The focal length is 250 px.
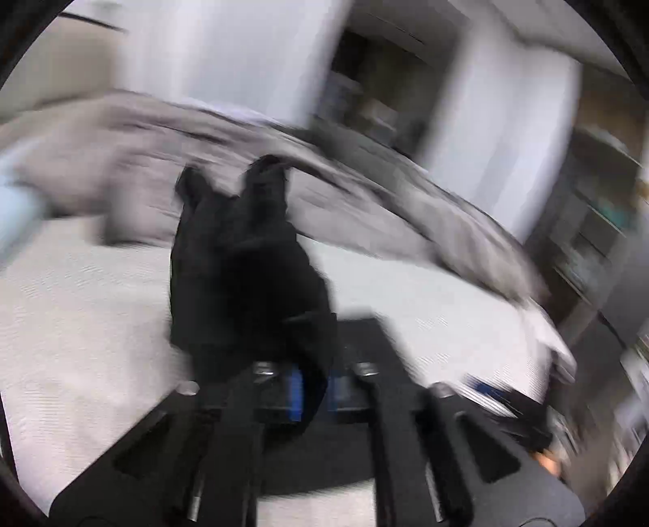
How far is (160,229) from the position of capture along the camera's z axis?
18.90 inches

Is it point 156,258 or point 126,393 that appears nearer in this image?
point 126,393

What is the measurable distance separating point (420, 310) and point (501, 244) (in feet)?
1.557

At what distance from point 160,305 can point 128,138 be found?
0.513m

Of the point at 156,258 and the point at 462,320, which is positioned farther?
the point at 462,320

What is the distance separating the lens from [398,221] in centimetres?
74.2

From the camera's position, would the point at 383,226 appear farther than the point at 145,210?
Yes

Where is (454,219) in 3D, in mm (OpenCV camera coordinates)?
(455, -130, 752)

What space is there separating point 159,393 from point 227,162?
638 millimetres

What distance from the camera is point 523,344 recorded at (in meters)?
0.592

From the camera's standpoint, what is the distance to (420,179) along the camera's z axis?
826 mm

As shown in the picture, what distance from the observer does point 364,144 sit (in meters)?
0.870

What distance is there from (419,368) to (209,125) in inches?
33.59

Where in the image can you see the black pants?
[243, 259]

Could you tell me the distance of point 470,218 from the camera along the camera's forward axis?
78.3cm

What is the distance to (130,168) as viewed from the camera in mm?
499

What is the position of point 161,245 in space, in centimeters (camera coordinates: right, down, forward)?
(-35.2, -3.0, 49.0)

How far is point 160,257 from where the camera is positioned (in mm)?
466
